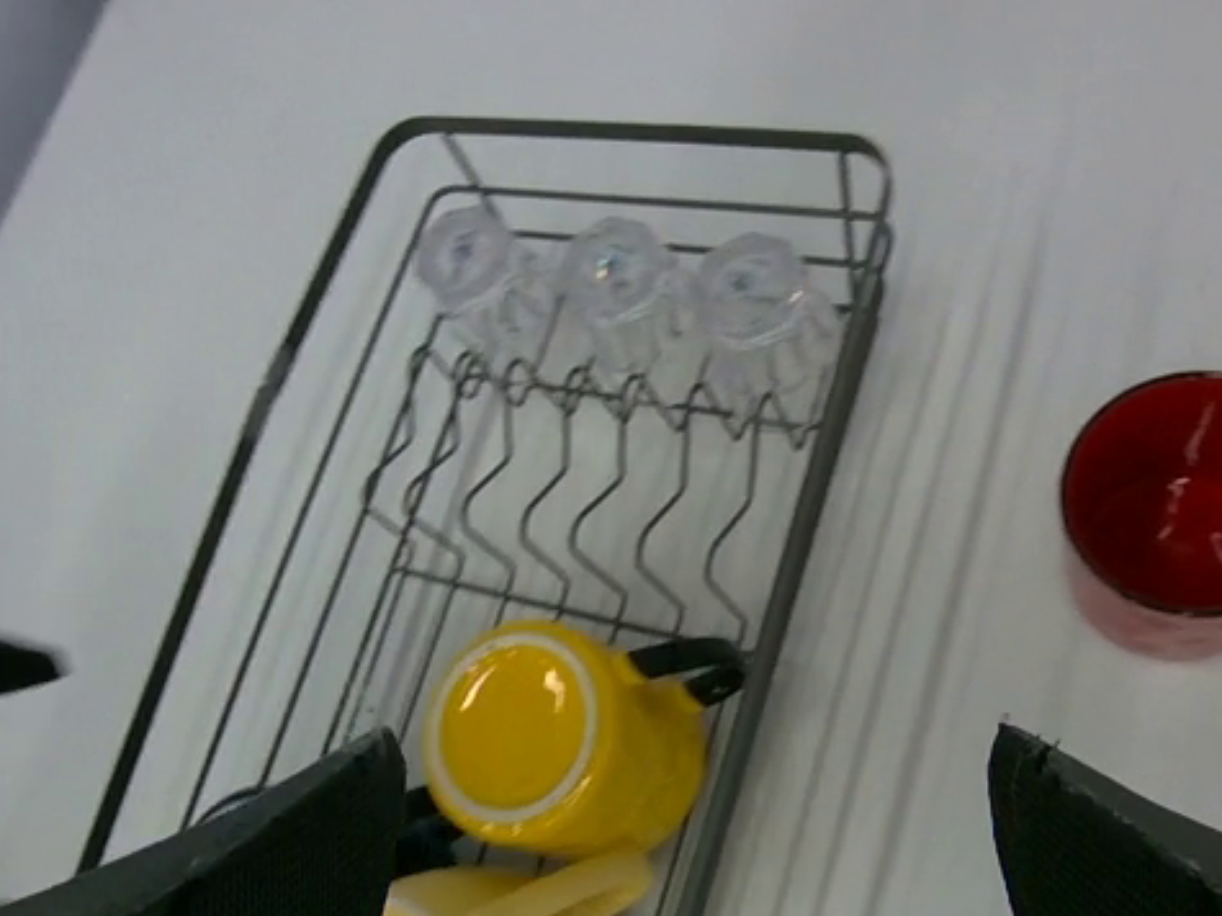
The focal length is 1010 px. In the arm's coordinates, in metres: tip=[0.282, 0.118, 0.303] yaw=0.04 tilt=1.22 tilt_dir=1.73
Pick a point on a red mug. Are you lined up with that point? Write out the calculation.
Red mug: at (1202, 500)
Going straight down, the gripper lands at: (928, 881)
Error right in the picture ≈ 0.123 m
Error up in the picture ≈ 0.143 m
Picture right, in the arm's axes = (cos(yaw), sin(yaw)) = (cos(0.04), sin(0.04)) = (0.999, 0.040)
Picture up, in the arm's axes = (-sin(yaw), cos(yaw)) = (-0.040, 0.999)
Move = error right × picture right + error up × picture up = 0.123 × (0.999, 0.040) + 0.143 × (-0.040, 0.999) = (0.117, 0.148) m
Target = tip + move = (0.282, 0.118) + (0.117, 0.148) = (0.399, 0.266) m
Distance to move = √(0.117² + 0.148²) = 0.189 m
Lined up (within 0.02 m)? 0.189 ≥ 0.02, so no
